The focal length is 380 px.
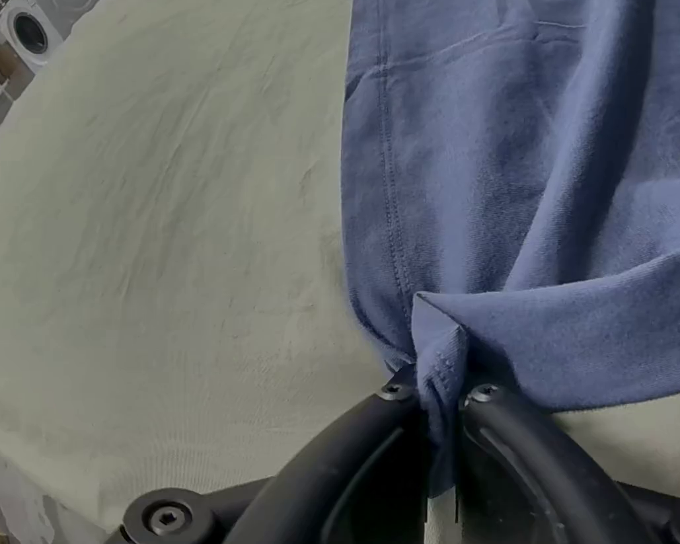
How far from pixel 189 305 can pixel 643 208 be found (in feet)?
0.564

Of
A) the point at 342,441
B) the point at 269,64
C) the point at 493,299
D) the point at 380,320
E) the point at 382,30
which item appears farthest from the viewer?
the point at 269,64

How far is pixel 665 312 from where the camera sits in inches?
3.13

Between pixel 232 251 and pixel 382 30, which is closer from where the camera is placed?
pixel 232 251

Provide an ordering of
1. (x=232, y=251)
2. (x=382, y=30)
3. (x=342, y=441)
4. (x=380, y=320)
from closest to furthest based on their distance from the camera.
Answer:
(x=342, y=441) → (x=380, y=320) → (x=232, y=251) → (x=382, y=30)

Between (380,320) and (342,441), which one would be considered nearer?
(342,441)

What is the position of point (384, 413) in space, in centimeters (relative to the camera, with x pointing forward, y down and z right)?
(8.6, 3.4, 0.9)

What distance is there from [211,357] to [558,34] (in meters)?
0.200

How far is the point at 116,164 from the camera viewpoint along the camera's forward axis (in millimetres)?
220

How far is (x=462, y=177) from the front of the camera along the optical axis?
0.402ft

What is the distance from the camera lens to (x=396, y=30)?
0.167 m

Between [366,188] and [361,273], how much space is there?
3.3 centimetres

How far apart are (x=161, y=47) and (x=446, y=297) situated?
1.083 feet

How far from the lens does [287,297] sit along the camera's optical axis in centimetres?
13.4

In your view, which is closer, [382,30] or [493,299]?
[493,299]

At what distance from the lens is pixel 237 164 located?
168mm

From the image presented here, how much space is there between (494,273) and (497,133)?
2.06 inches

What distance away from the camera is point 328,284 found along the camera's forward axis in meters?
0.130

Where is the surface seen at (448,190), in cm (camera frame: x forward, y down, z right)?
(12.5, -2.8, 3.7)

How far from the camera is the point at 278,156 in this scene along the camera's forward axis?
0.523ft

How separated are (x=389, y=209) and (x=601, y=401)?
95 mm

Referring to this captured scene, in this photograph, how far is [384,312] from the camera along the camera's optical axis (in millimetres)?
121

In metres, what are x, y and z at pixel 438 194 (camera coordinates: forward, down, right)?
(0.127, -0.027, 0.034)
